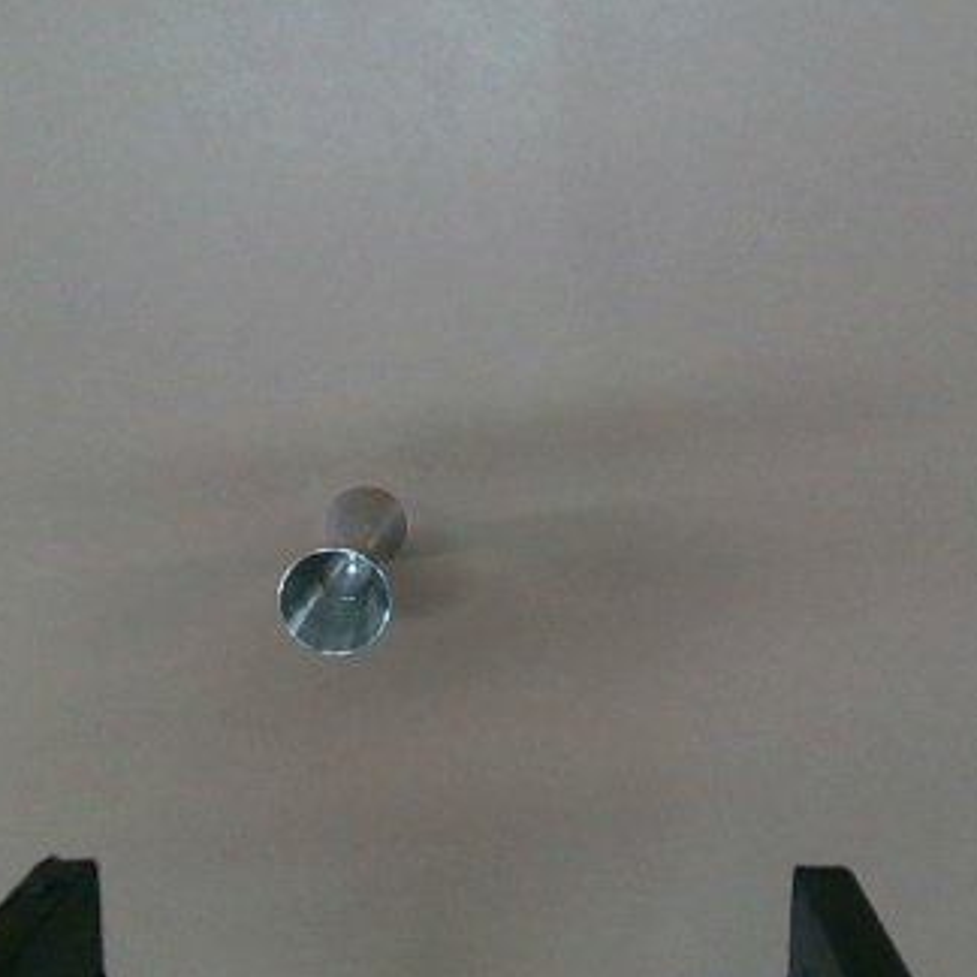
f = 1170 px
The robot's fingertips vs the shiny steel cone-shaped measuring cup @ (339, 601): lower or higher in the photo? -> lower
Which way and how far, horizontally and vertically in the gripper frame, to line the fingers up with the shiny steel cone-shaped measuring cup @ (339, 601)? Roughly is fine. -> 7 centimetres to the left and 4 centimetres down
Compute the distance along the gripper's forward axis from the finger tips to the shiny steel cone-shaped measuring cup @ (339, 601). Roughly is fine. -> approximately 34 centimetres
